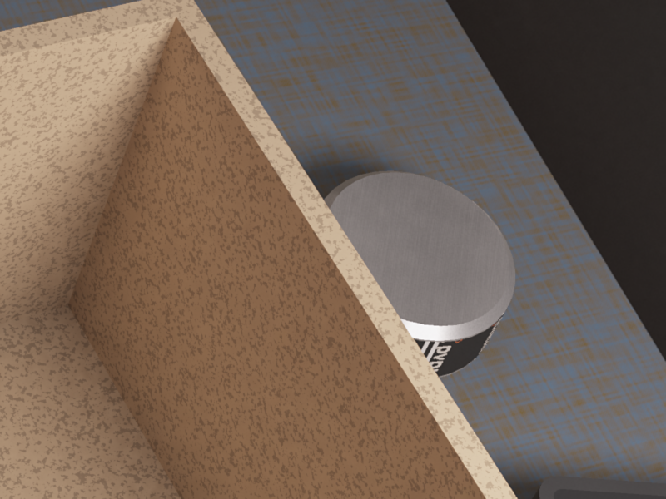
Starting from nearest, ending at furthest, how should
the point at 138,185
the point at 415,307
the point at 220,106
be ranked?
the point at 220,106 → the point at 138,185 → the point at 415,307

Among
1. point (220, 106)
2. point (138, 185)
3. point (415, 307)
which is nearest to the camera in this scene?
point (220, 106)

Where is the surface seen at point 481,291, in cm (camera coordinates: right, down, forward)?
(5.9, 1.7, 108.3)

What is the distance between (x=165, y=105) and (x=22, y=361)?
5.34 inches

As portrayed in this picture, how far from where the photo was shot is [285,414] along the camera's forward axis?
938mm

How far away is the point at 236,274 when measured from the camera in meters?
0.943

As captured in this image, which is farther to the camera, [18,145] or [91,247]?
[91,247]

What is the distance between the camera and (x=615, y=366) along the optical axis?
3.698 feet

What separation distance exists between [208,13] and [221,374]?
0.259 m

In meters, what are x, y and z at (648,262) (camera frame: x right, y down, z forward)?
(0.144, 0.006, 1.248)

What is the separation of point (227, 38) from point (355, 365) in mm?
317

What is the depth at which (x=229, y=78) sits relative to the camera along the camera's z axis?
0.924 meters

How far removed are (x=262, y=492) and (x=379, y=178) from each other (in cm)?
18.6

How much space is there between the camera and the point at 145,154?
97.7cm

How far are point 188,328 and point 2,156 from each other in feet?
0.306

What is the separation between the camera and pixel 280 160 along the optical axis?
0.908 m

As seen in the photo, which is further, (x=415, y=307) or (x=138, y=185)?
(x=415, y=307)

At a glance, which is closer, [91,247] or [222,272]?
[222,272]

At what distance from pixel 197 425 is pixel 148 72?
0.434 ft

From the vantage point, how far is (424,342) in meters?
1.065

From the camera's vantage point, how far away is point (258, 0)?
1197 millimetres

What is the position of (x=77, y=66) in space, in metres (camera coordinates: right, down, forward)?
(-0.087, -0.062, 0.928)

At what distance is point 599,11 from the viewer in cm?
124.6
